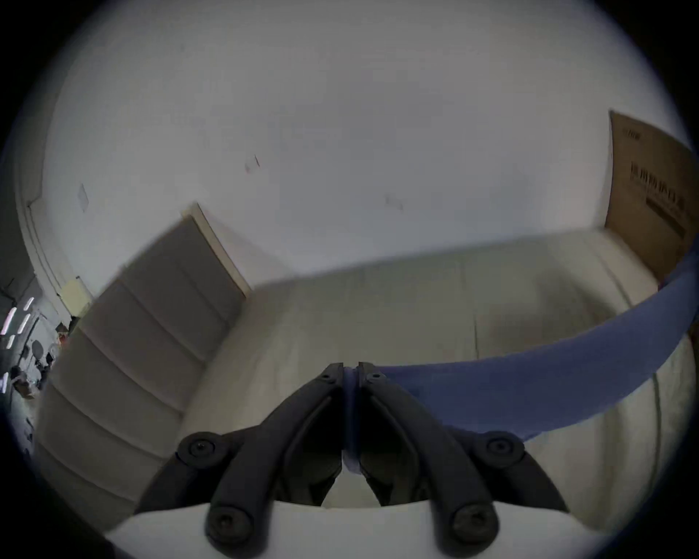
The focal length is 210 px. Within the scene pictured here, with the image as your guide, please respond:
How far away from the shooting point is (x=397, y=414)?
6.4cm

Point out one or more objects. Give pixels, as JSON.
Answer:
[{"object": "shirt", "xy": [529, 383]}]

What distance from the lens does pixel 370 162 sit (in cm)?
44.7

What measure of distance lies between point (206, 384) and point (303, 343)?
0.297 m

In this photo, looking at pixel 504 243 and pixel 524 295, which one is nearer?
pixel 524 295

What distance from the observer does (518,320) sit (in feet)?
0.987

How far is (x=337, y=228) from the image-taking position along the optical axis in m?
0.571

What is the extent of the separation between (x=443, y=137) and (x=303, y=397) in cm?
54.8

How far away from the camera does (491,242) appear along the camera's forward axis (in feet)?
1.635

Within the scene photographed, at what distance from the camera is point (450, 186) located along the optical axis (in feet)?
1.500

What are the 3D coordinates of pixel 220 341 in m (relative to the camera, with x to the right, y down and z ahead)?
(-0.387, 0.181, 0.526)

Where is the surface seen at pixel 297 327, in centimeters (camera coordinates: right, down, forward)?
(-12.4, 11.2, 47.4)

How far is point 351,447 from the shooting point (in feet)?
0.268

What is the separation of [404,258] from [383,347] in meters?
0.281

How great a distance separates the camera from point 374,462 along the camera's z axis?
7.2 cm

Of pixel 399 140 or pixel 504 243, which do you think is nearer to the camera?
pixel 399 140

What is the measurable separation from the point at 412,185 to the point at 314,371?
481 mm

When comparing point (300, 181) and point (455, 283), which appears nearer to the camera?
point (455, 283)
